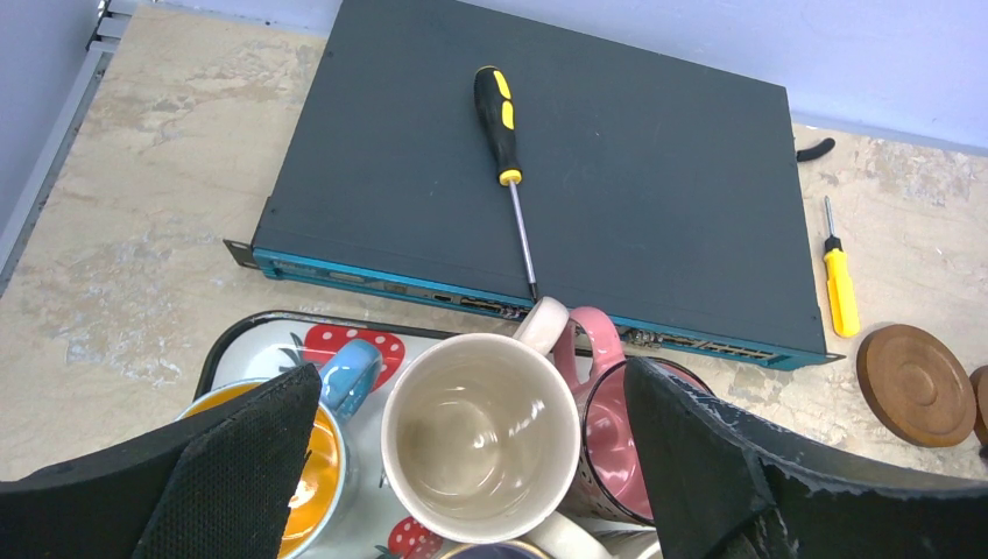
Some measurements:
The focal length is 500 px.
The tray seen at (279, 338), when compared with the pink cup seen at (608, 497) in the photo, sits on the left.
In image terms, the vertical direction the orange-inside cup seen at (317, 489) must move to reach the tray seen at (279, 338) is up.
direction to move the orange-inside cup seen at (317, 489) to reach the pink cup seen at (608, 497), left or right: right
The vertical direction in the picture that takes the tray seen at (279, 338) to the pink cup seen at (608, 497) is down.
